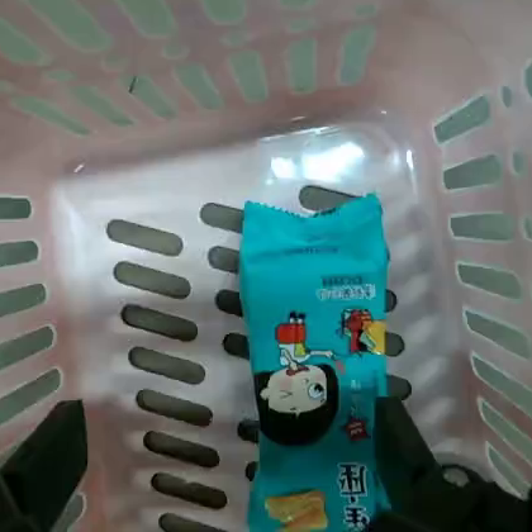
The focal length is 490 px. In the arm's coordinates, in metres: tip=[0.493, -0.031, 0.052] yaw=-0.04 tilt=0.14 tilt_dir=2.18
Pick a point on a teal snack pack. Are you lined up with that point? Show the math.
Teal snack pack: at (316, 354)
Going straight down, the gripper lands at: (250, 361)
Gap right in the picture ~ 0.027 m
Gap up in the picture ~ 0.012 m
Picture right, in the arm's axes = (cos(yaw), sin(yaw)) = (cos(-0.04), sin(-0.04)) = (0.999, -0.040)
Picture up, in the arm's axes = (-sin(yaw), cos(yaw)) = (0.040, 0.999)
Move = gap right * picture right + gap up * picture up = 0.027 * (0.999, -0.040) + 0.012 * (0.040, 0.999) = (0.027, 0.011) m
New position = tip + move = (0.493, -0.031) + (0.027, 0.011) = (0.520, -0.020) m
Distance to move = sqrt(0.027**2 + 0.011**2) = 0.029 m
Lined up (within 0.02 m)? 0.029 >= 0.02, so no
